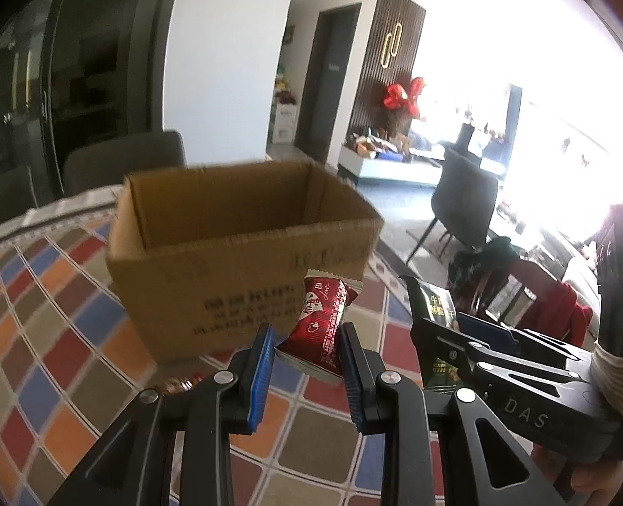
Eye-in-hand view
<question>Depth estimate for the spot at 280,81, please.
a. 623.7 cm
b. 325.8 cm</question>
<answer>b.</answer>
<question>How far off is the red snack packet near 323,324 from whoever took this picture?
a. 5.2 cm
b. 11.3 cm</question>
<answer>b.</answer>
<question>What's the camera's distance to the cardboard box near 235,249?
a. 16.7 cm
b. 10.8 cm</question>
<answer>a.</answer>
